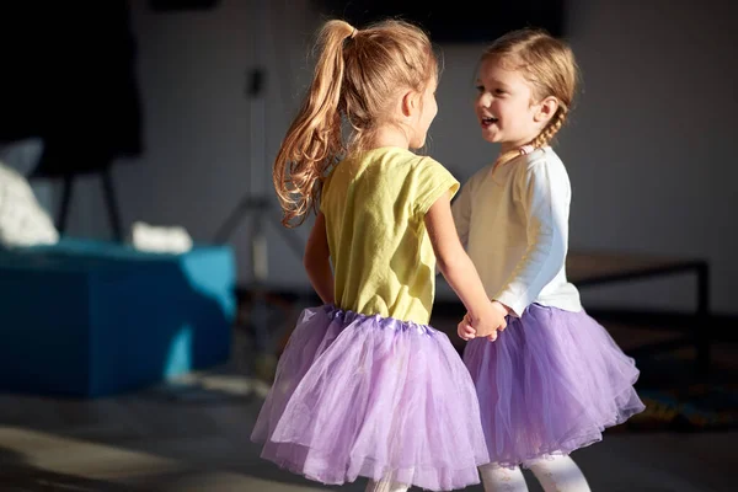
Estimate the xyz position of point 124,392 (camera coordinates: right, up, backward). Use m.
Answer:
(-0.80, -0.48, -3.53)

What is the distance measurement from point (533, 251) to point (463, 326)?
0.19 meters

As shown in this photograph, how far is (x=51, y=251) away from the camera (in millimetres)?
3859

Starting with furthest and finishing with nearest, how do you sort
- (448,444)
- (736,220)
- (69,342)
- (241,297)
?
(241,297) → (736,220) → (69,342) → (448,444)

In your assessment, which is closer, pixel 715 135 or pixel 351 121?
pixel 351 121

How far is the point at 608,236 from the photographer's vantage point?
471 cm

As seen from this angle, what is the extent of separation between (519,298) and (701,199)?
2.93 m

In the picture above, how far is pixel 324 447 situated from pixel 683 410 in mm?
1721

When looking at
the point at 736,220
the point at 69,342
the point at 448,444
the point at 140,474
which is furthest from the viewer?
the point at 736,220

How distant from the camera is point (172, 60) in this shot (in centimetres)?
554

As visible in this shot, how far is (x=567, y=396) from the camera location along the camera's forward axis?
1904 millimetres

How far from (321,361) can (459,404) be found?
24 cm

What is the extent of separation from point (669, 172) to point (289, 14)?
1933 mm

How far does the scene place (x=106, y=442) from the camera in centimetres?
293

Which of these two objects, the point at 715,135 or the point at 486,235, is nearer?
the point at 486,235

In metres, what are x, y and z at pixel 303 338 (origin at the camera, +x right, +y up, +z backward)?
(-0.11, -0.16, -1.86)

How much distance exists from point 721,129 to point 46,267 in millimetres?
2758

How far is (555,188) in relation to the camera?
1916mm

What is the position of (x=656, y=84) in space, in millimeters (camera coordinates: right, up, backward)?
(1221, 688, -4570)

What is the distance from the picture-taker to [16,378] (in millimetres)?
3523

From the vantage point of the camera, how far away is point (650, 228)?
463 centimetres

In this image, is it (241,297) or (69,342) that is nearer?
(69,342)

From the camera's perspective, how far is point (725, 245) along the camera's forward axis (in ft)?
14.8
